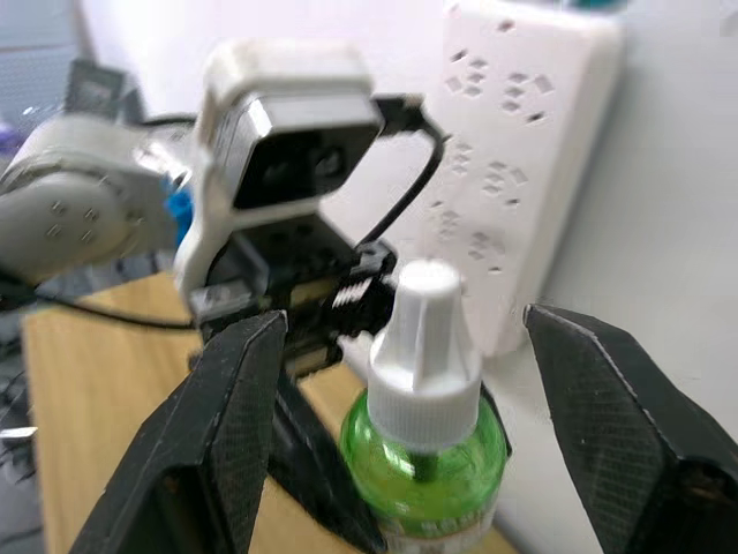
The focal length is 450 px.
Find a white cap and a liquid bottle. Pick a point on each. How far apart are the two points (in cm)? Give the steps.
White cap: pixel (423, 358), depth ≈ 10.2 cm
Liquid bottle: pixel (423, 449), depth ≈ 11.0 cm
Offset across the image ≈ 2.4 cm
Depth offset = 11.0 - 10.2 = 0.8 cm
Total distance = sqrt(offset across the image^2 + depth offset^2) = sqrt(2.4^2 + 0.8^2) = 2.5 cm
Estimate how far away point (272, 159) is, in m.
0.133
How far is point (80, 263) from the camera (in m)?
0.220
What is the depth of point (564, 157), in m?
0.198
